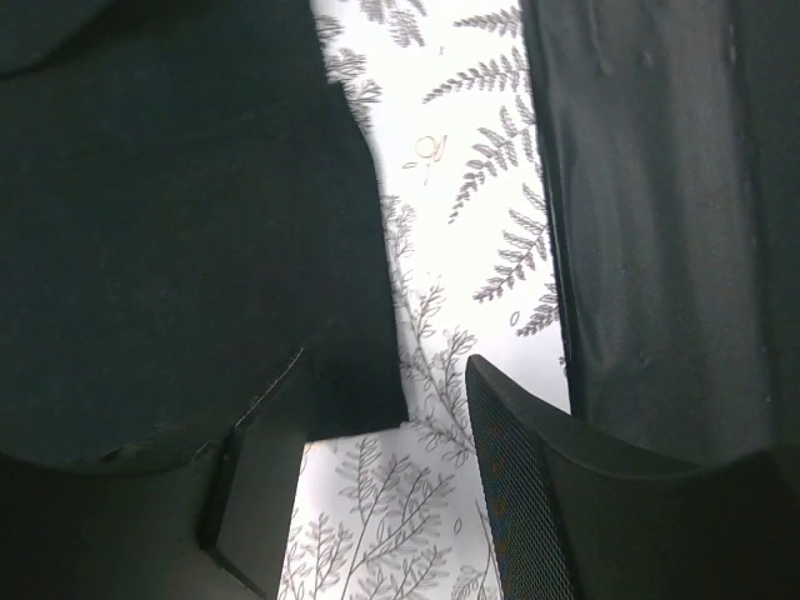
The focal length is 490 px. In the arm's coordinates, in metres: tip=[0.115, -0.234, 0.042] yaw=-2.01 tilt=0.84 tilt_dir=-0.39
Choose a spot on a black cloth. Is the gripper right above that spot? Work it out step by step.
Black cloth: at (193, 231)
Going straight down, the gripper lands at: (390, 352)
Gap right in the image: about -0.072 m
Gap up in the image: about 0.042 m
Image right, in the arm's axes = (cos(yaw), sin(yaw)) = (cos(-2.01), sin(-2.01)) = (-0.425, -0.905)
Image up, in the arm's axes = (-sin(yaw), cos(yaw)) = (0.905, -0.425)
Move = gap right * image right + gap up * image up = -0.072 * (-0.425, -0.905) + 0.042 * (0.905, -0.425) = (0.069, 0.047) m
New position = tip + move = (0.115, -0.234) + (0.069, 0.047) = (0.184, -0.187) m
Length of the move = sqrt(0.069^2 + 0.047^2) = 0.083 m
Lined up (within 0.02 m)? 0.083 >= 0.02, so no
